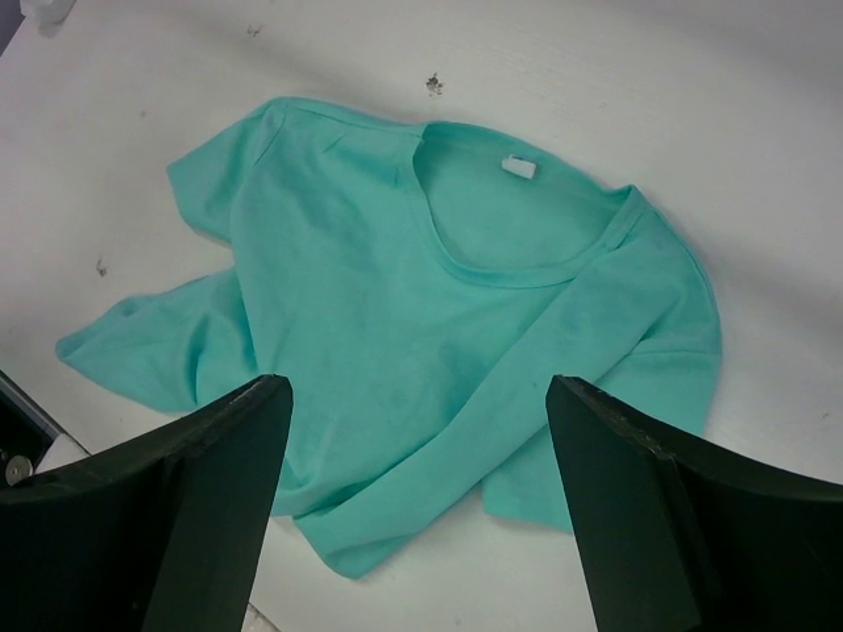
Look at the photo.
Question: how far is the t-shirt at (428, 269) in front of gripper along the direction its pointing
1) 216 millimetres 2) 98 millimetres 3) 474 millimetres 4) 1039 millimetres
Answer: 1)

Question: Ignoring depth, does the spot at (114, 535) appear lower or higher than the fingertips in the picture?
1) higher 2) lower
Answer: 2)

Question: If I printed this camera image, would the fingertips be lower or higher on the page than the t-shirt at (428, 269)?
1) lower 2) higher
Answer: 1)

